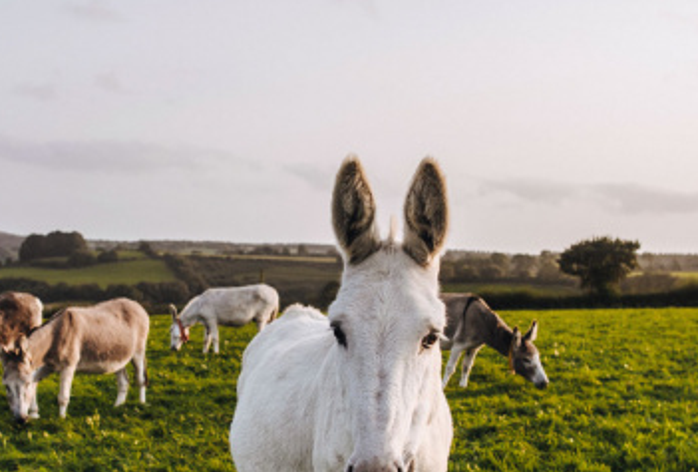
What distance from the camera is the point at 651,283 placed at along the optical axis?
1687 inches

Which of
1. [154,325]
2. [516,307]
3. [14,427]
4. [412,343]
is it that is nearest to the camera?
[412,343]

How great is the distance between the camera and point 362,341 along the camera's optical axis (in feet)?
10.0

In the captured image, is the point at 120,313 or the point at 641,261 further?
the point at 641,261

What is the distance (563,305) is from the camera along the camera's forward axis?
40673 millimetres

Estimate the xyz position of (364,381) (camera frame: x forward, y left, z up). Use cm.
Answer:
(298, -6, -76)

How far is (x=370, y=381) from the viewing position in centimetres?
297

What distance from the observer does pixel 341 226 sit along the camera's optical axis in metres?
3.41

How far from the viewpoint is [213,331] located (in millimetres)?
17552

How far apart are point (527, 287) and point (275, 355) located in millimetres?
39558

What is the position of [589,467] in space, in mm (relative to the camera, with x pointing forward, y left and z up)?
(8006, -3161, -3141)

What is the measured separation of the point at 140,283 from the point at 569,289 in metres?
29.8

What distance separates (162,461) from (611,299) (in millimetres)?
38479

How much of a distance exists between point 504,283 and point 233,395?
105ft

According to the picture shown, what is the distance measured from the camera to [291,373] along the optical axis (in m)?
4.46

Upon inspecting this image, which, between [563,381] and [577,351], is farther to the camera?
[577,351]

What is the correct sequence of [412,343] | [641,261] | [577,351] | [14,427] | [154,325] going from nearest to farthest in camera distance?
[412,343] < [14,427] < [577,351] < [154,325] < [641,261]

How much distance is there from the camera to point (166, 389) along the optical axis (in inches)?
511

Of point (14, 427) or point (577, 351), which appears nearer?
point (14, 427)

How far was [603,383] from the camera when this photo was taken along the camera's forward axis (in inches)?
533

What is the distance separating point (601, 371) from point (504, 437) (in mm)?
6250

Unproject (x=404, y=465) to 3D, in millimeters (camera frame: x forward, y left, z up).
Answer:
(2886, -262, -1159)

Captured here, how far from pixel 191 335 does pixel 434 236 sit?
18.6m
